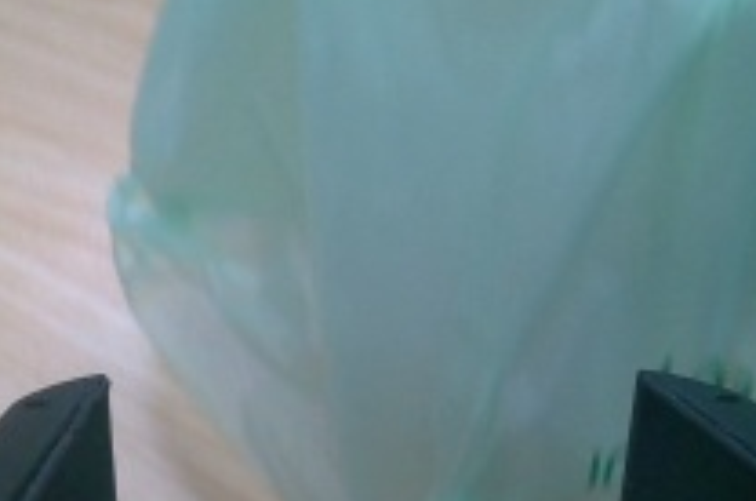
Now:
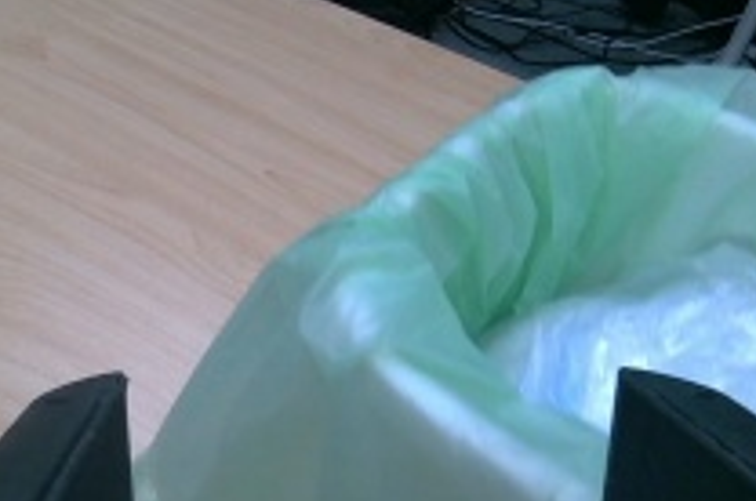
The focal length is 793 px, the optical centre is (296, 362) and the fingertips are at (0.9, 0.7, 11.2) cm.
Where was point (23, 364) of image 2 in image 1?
[10, 153]
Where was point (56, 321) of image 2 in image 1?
[41, 113]
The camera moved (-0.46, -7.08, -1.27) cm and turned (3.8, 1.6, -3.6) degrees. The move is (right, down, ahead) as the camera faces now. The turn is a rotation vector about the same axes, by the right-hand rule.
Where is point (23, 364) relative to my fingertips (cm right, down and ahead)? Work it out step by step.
Same point in image 1: (10, 153)
Lens distortion: small
Without the rotation = (10, 153) rotated by (-3.8, -1.6, 3.6) degrees = (2, 188)
Shift in y = 188 - 364 = -176 px
Pixels from centre = 188 - 362 = -174 px
Depth = (focal length * move down - pixels from centre * move ahead) / shift = (793 * (-7.08) - (-174) * (-1.27)) / (-176) = (-5614.44 - 220.98) / (-176) = -5835.42 / (-176) = 33.2 cm
Right of the camera = (x - centre x) * depth / focal length = (23 - 296) * 33.2 / 793 = -11.4 cm
Down from the camera = (y - centre y) * depth / focal length = (364 - 362) * 33.2 / 793 = 0.1 cm
Offset = (right, down, depth) - fingertips = (-11.4, 0.1, 33.2) - (0.9, 0.7, 11.2) = (-12.3, -0.6, 22.0) cm
Is that point where the fingertips would close? no
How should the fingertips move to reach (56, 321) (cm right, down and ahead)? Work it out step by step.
Same point in image 1: (41, 113)
Lens distortion: small
Without the rotation = (41, 113) rotated by (-3.8, -1.6, 3.6) degrees = (36, 152)
Shift in y = 152 - 321 = -169 px
Pixels from centre = 152 - 362 = -210 px
Depth = (focal length * move down - pixels from centre * move ahead) / shift = (793 * (-7.08) - (-210) * (-1.27)) / (-169) = (-5614.44 - 266.7) / (-169) = -5881.14 / (-169) = 34.8 cm
Right of the camera = (x - centre x) * depth / focal length = (56 - 296) * 34.8 / 793 = -10.5 cm
Down from the camera = (y - centre y) * depth / focal length = (321 - 362) * 34.8 / 793 = -1.8 cm
Offset = (right, down, depth) - fingertips = (-10.5, -1.8, 34.8) - (0.9, 0.7, 11.2) = (-11.4, -2.5, 23.6) cm
Is that point where the fingertips would close? no
